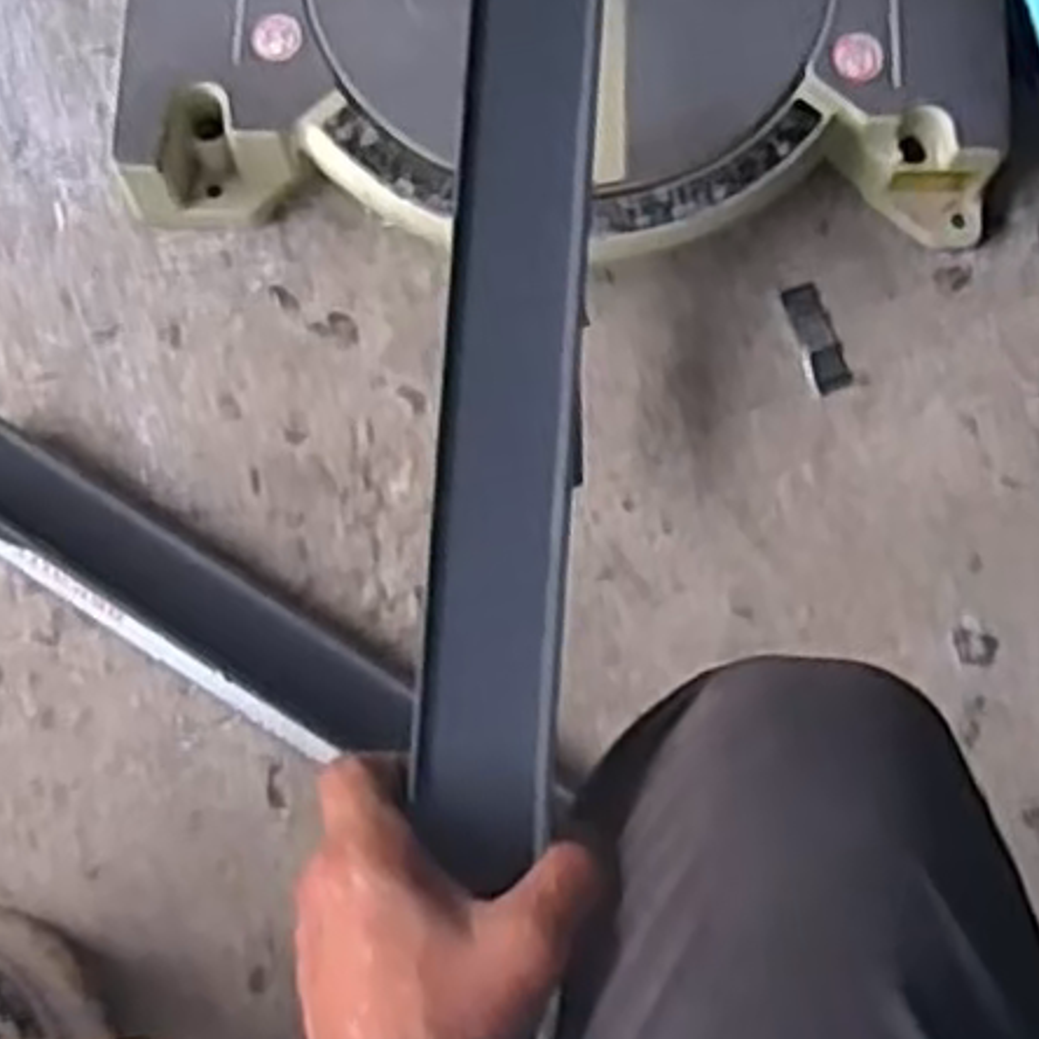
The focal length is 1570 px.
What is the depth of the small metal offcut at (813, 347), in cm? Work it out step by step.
Endpoints: (794, 284), (836, 394)
Physical size ≈ 6.4 cm
Apparent size = √((836 - 794)² + (394 - 284)²) = 118 px
Depth = focal length · physical size / apparent size = 1570 · 6.4 / 118 = 85.2 cm
